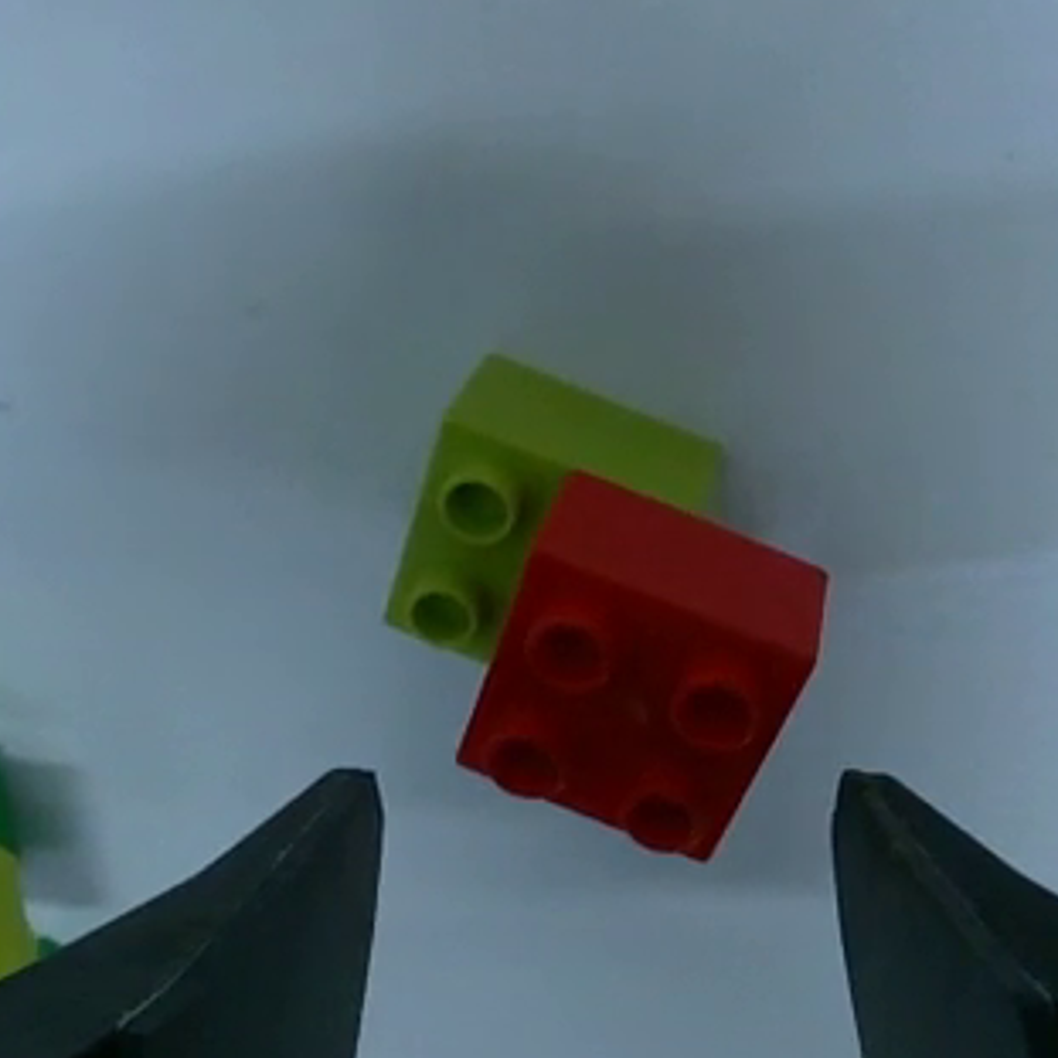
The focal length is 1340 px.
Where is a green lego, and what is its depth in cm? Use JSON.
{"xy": [518, 430], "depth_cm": 15.4}
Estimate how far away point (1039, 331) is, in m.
0.151
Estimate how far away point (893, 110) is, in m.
0.142
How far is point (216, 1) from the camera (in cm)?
14.9
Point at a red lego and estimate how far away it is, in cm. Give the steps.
Position in the image: (654, 654)
Edges: (591, 813), (707, 523)
Size in the image = √((707 - 591)² + (813 - 523)²) = 312 px
True size ≈ 3.5 cm
Distance = focal length × true size / size in the image = 1340 × 3.5 / 312 = 15.0 cm
